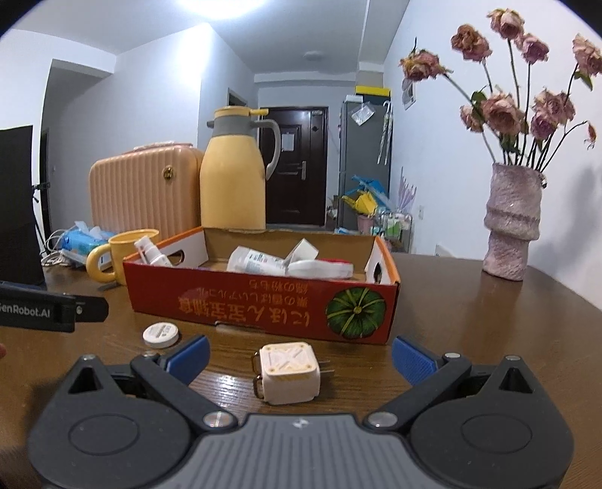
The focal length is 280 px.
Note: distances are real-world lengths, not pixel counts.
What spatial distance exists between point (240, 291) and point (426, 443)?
250mm

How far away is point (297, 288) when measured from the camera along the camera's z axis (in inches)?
10.48

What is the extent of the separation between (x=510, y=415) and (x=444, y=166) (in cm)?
159.2

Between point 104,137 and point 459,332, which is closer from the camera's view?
point 459,332

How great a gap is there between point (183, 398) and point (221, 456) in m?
0.025

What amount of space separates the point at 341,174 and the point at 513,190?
2675 millimetres

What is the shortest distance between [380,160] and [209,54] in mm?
2262

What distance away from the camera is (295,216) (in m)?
4.687

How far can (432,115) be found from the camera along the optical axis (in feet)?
4.639

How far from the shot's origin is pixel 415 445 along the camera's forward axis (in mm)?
45

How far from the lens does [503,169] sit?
425 mm

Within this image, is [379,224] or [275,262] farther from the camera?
[379,224]

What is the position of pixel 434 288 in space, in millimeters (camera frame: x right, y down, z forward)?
(220, 28, 428)

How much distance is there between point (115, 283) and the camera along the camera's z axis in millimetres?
409

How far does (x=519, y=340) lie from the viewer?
0.267m

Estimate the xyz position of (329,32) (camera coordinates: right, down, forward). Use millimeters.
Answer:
(317, -2782, 2348)

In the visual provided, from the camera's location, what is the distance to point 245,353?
26.1 centimetres

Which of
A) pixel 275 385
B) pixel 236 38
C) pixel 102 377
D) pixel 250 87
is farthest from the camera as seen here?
pixel 250 87

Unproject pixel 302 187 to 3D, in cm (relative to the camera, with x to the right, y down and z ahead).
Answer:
(0.3, -140.0, 452.4)

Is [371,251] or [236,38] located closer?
[371,251]

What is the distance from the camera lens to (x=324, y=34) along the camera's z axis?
2423 mm

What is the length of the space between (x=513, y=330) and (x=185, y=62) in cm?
331.6

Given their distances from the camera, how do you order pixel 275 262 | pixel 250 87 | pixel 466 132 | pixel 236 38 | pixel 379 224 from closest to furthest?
pixel 275 262 → pixel 466 132 → pixel 379 224 → pixel 236 38 → pixel 250 87
